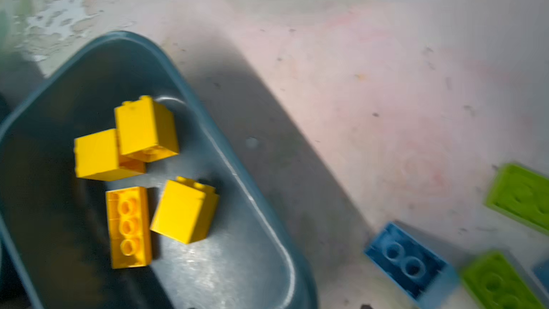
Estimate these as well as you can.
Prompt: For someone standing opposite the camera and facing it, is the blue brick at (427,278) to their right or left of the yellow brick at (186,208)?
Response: left

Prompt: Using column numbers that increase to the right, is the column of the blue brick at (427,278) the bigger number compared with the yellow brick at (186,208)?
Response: yes

